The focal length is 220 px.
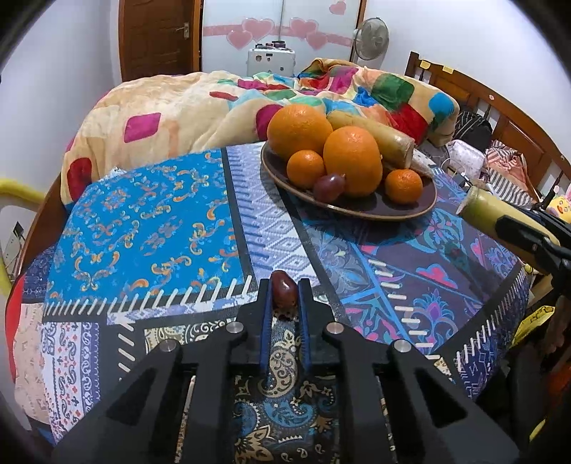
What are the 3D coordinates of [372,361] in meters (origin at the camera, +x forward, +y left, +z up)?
(0.062, -0.030, -0.046)

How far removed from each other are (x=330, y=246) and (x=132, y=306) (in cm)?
14.8

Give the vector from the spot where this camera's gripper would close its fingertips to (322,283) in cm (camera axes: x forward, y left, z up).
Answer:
(0.9, -2.3, 0.0)

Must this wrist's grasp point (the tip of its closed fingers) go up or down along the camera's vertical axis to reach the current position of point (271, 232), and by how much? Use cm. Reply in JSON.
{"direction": "up", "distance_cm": 3.3}

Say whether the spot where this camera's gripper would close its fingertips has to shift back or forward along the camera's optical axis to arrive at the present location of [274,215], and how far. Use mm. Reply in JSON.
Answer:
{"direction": "forward", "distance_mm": 50}

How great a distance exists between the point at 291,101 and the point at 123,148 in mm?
439

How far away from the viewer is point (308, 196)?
0.539ft

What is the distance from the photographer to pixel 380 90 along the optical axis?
60.2 cm

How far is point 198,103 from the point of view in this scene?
0.424m

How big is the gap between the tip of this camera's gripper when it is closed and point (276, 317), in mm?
19

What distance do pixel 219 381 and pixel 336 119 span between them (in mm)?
243

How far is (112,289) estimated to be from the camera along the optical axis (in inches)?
4.64

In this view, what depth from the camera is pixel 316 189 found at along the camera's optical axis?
6.24 inches

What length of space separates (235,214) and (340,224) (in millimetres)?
86

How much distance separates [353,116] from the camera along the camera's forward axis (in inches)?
8.01

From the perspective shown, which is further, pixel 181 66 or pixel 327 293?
pixel 181 66

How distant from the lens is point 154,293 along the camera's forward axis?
122 mm

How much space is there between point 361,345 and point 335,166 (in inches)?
5.14

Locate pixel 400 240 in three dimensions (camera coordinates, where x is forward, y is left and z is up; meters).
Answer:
(0.169, -0.097, -0.009)

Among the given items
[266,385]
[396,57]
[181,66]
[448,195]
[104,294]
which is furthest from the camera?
[181,66]

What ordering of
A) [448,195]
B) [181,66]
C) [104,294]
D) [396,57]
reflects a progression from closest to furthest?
[104,294]
[448,195]
[396,57]
[181,66]

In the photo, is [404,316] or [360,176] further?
[360,176]

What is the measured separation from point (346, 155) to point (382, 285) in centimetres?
9.9

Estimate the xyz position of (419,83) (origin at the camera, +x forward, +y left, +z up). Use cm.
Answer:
(50.0, -43.5, 48.0)

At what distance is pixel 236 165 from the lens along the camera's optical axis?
23.0 centimetres

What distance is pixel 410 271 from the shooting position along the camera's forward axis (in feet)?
0.485

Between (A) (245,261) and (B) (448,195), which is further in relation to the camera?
(B) (448,195)
